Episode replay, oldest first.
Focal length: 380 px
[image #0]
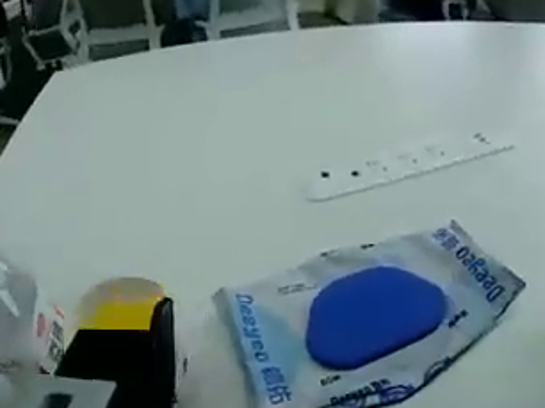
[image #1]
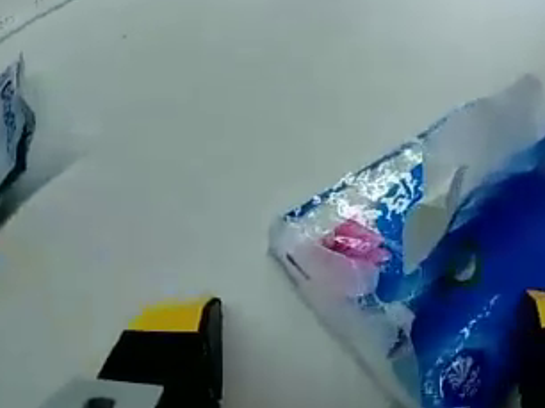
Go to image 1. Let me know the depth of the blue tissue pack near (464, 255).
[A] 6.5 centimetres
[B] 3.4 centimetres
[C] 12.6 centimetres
[C]
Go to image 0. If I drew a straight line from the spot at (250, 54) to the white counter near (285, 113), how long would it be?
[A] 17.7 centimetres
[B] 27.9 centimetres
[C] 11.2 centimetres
[B]
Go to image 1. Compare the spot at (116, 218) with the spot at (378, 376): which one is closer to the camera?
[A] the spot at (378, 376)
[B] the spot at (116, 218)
[A]
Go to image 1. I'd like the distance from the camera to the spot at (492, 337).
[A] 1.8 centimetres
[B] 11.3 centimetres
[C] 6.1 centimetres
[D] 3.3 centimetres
[B]
